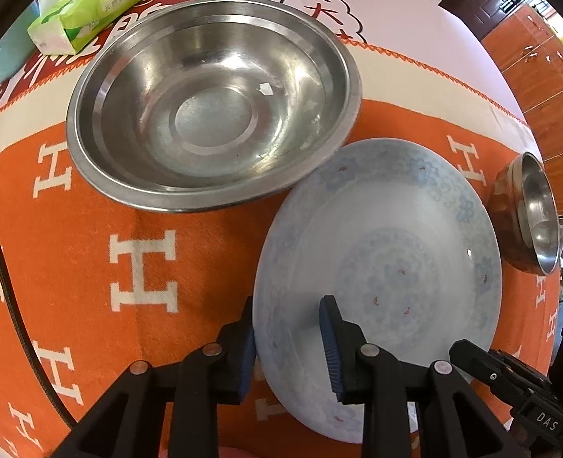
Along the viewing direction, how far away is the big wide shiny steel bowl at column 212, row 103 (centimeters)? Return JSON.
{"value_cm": 14.2}

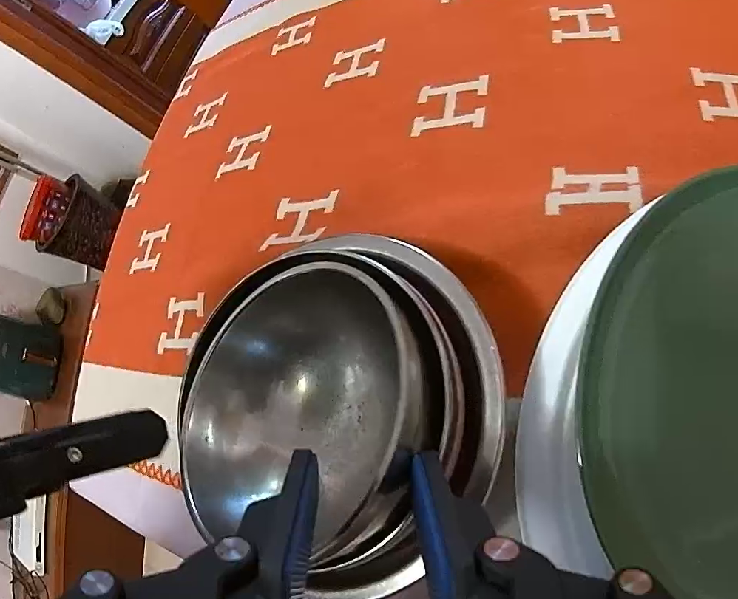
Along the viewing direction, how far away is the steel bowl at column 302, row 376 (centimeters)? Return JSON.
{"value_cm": 16.5}

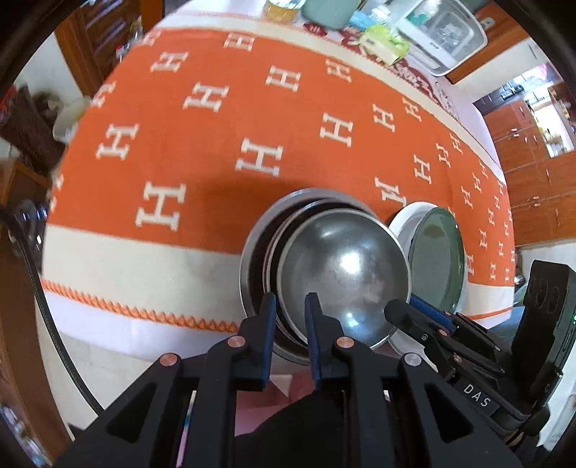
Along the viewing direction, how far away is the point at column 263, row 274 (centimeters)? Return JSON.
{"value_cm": 14.6}

